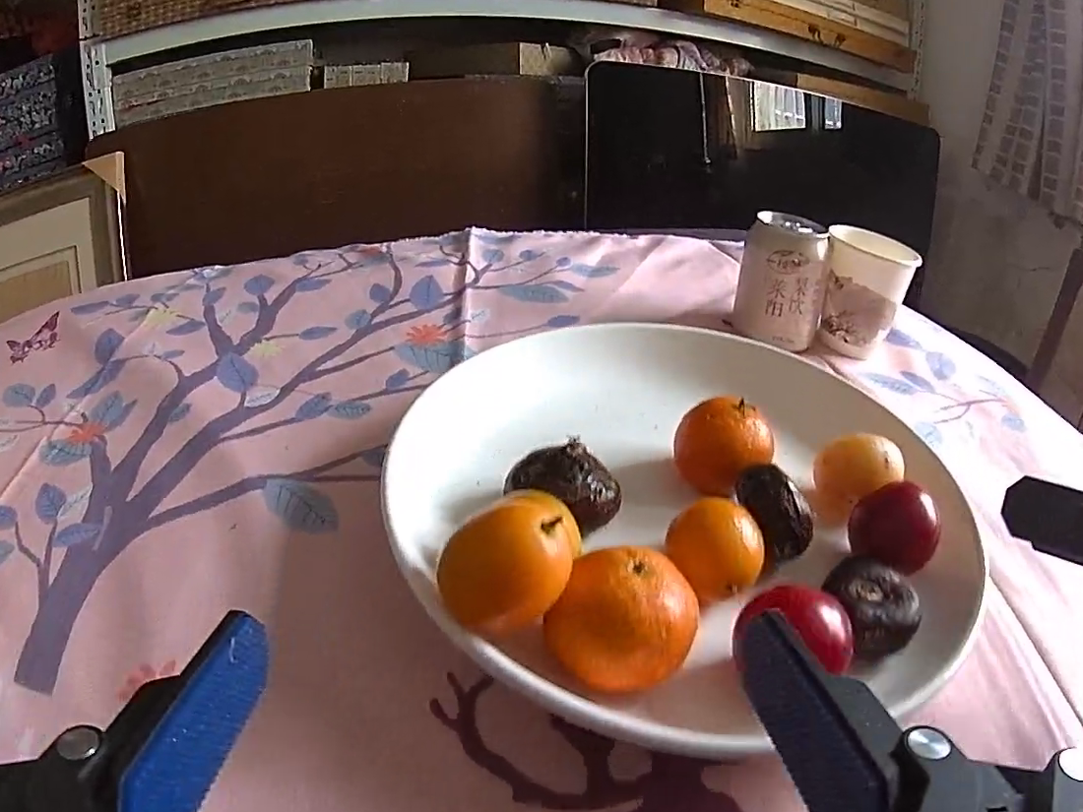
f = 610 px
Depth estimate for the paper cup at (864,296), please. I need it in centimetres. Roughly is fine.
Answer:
Somewhere near 36 centimetres.
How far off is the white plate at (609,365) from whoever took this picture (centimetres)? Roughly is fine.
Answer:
I'd say 33 centimetres.
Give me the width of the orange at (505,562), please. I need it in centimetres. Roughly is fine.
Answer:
roughly 4 centimetres
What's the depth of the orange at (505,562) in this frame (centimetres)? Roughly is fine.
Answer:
About 16 centimetres from the camera.
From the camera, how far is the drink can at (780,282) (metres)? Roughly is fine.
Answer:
Looks like 0.37 metres.
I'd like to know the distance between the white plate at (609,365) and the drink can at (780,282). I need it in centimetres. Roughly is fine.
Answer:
Approximately 15 centimetres.
